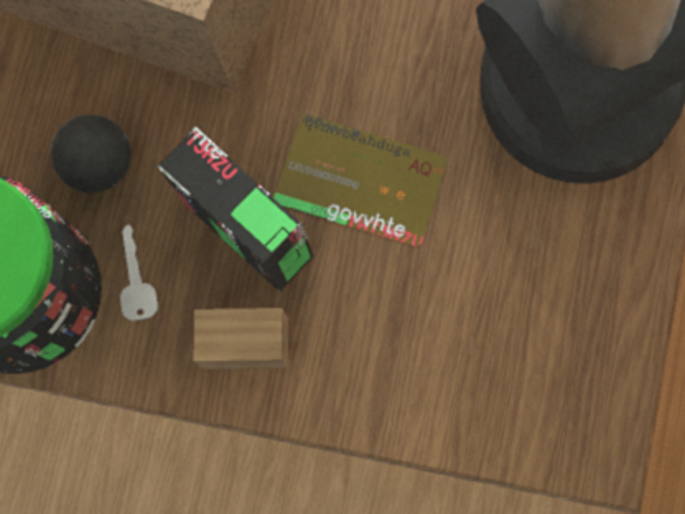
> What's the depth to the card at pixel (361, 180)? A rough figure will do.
81 cm from the camera.
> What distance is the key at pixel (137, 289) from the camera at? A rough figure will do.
80 cm from the camera.
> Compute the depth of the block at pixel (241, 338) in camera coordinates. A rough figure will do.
About 76 cm.
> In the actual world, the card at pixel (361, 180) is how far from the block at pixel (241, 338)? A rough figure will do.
I'd say 12 cm.
